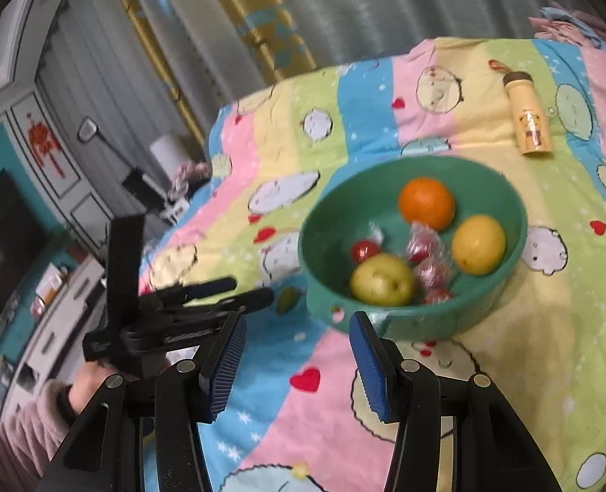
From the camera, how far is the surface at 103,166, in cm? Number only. 150.0
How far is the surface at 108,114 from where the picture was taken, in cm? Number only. 116.9
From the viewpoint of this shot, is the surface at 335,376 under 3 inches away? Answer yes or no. no
